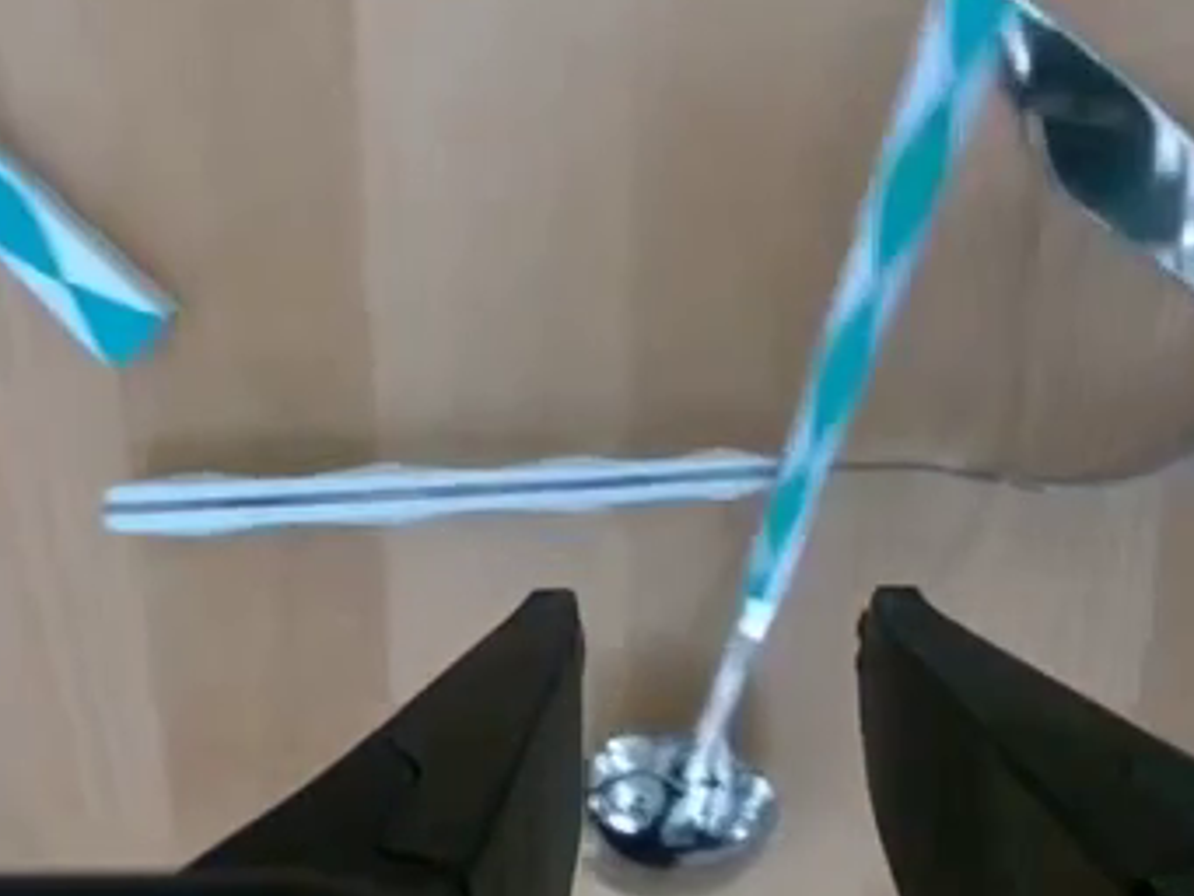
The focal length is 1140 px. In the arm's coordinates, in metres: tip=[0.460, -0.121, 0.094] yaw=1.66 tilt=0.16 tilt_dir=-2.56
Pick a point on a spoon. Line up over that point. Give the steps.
Spoon: at (863, 264)
Going straight down, the gripper lands at: (703, 443)
Offset right in the image ≈ 0.022 m
Offset up in the image ≈ 0.032 m
Image right, in the arm's axes = (cos(yaw), sin(yaw)) = (cos(1.66), sin(1.66)) = (-0.089, 0.996)
Image up, in the arm's axes = (-sin(yaw), cos(yaw)) = (-0.996, -0.089)
Move = offset right · image right + offset up · image up = 0.022 · (-0.089, 0.996) + 0.032 · (-0.996, -0.089) = (-0.034, 0.019) m
Target = tip + move = (0.460, -0.121) + (-0.034, 0.019) = (0.426, -0.102) m
Length of the move = √((-0.034)² + 0.019²) = 0.039 m
Already lined up (within 0.02 m)? 0.039 ≥ 0.02, so no
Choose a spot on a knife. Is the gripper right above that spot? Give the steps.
Knife: at (1185, 204)
Going straight down, the gripper lands at: (703, 443)
Offset right in the image ≈ 0.076 m
Offset up in the image ≈ 0.040 m
Image right, in the arm's axes = (cos(yaw), sin(yaw)) = (cos(1.66), sin(1.66)) = (-0.089, 0.996)
Image up, in the arm's axes = (-sin(yaw), cos(yaw)) = (-0.996, -0.089)
Move = offset right · image right + offset up · image up = 0.076 · (-0.089, 0.996) + 0.040 · (-0.996, -0.089) = (-0.047, 0.072) m
Target = tip + move = (0.460, -0.121) + (-0.047, 0.072) = (0.413, -0.049) m
Length of the move = √((-0.047)² + 0.072²) = 0.086 m
Lined up (within 0.02 m)? 0.086 ≥ 0.02, so no
